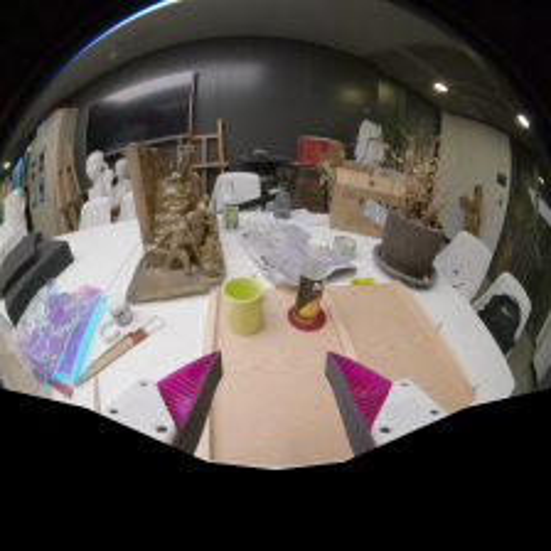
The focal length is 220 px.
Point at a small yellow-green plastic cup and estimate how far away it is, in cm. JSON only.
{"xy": [244, 303], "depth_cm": 37.4}
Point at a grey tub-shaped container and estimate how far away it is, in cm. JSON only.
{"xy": [409, 247], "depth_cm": 56.5}
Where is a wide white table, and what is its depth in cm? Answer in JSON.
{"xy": [148, 345], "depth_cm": 37.5}
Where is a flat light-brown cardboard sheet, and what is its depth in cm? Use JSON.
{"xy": [276, 382], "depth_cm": 34.3}
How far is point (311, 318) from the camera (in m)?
0.46
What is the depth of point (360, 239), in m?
0.88
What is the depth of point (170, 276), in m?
0.52
